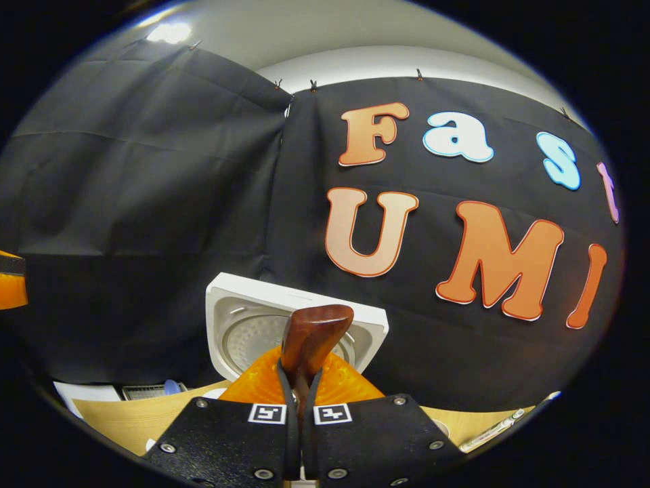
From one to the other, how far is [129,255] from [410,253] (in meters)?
0.85

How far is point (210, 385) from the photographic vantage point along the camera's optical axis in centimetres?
42.5

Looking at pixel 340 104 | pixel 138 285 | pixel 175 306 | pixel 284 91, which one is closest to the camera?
pixel 138 285

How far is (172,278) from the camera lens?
0.60 m

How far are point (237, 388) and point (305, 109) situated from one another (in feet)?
4.00

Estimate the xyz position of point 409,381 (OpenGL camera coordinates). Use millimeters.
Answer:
(292, -491, -518)

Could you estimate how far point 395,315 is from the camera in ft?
1.97

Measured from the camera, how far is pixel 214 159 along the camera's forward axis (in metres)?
0.69

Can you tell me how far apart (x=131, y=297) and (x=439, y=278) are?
0.94 m

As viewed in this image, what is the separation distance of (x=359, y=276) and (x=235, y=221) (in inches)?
21.58

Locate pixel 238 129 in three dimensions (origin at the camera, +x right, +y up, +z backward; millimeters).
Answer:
(-348, 562, -744)

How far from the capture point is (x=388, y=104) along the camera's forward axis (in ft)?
2.15

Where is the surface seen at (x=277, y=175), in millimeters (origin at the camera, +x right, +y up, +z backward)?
(-217, 366, -954)

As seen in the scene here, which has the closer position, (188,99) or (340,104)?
(188,99)

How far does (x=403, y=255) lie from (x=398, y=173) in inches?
11.73

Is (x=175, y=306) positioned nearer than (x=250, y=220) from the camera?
Yes

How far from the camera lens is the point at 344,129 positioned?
2.560 feet

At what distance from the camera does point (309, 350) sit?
0.09 metres

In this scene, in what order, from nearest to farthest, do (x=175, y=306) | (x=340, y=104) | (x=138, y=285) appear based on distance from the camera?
(x=138, y=285) → (x=175, y=306) → (x=340, y=104)

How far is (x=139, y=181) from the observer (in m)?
0.45

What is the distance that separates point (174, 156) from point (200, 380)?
1187mm

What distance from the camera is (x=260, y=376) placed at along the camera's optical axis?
8.8 centimetres

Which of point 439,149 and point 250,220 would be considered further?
point 250,220
